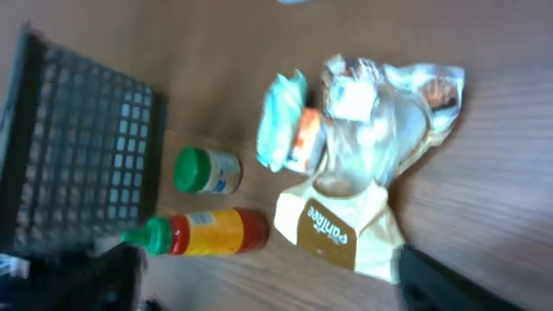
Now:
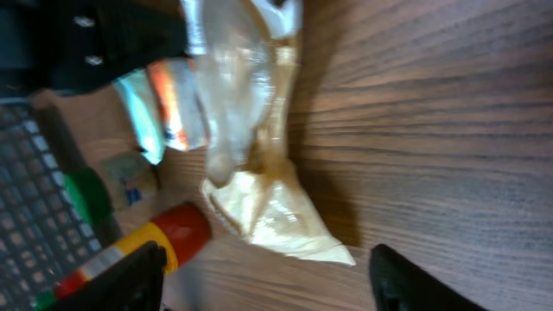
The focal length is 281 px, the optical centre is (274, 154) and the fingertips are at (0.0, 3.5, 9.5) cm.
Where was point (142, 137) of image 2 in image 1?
[267, 150]
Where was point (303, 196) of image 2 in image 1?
[395, 225]
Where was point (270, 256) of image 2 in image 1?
[316, 276]
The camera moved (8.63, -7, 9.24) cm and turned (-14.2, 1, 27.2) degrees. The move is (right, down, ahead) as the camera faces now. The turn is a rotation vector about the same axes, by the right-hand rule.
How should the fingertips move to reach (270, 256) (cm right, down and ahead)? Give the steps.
Match in image 1: (316, 276)
Lens distortion: small
Corrected for the turn = (316, 276) rotated by (14.2, -1, -27.2) degrees = (341, 173)
Parallax in y = 173 - 256 = -83 px
Pixels from centre = 173 - 154 = 19 px
Depth = (focal length · move down - pixels from centre · move ahead) / parallax = (281 · (-7) - 19 · 9.24) / (-83) = (-1967 - 175.56) / (-83) = -2142.56 / (-83) = 25.8 cm
Right of the camera = (x - centre x) · depth / focal length = (270 - 274) · 25.8 / 281 = -0.4 cm
Down from the camera = (y - centre y) · depth / focal length = (256 - 154) · 25.8 / 281 = 9.4 cm
Offset = (right, down, depth) - fingertips = (-0.4, 9.4, 25.8) - (0.0, 3.5, 9.5) = (-0.4, 5.9, 16.3) cm
Between the fingers? no
